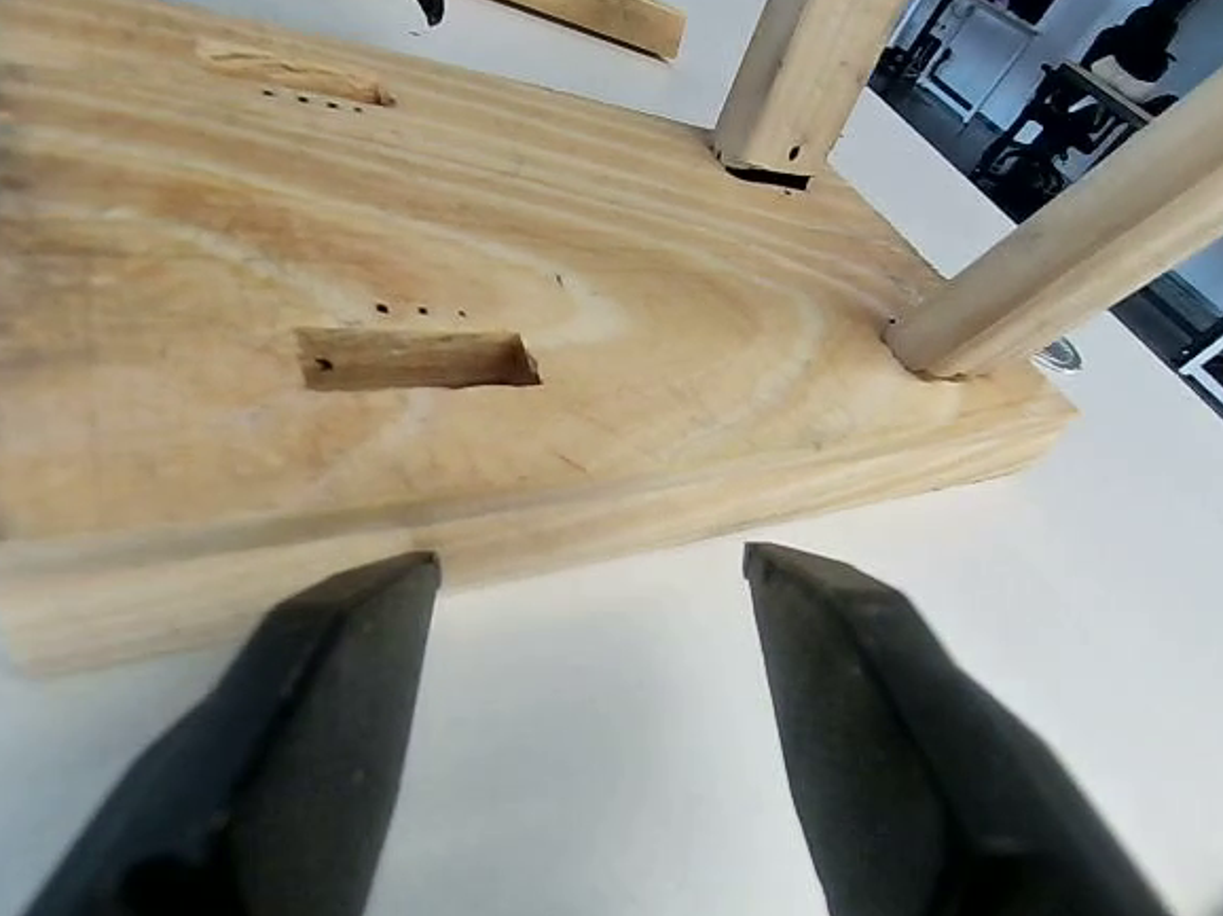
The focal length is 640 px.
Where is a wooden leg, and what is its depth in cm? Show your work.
Pixel: (1143, 218)
Edge pixels: (1089, 175), (1164, 270)
Span in the image = sqrt((1164 - 1089)**2 + (270 - 175)**2) = 121 px
Actual span ~ 2.9 cm
Depth = focal length * actual span / span in the image = 640 * 2.9 / 121 = 15.3 cm
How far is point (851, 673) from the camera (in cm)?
6.7
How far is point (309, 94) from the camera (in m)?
0.16
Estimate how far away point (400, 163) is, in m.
0.15
